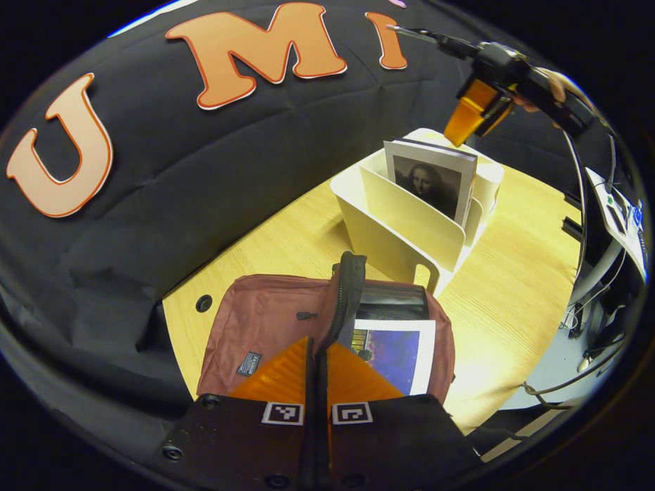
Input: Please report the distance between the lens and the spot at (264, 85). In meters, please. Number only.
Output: 0.320
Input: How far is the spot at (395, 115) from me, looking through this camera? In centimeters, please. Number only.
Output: 62.6
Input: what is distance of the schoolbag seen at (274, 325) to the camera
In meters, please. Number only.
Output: 0.351
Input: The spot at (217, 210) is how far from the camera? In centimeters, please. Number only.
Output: 47.4
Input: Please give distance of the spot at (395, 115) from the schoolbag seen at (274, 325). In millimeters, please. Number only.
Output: 783
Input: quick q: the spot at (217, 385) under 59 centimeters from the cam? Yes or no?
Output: Yes
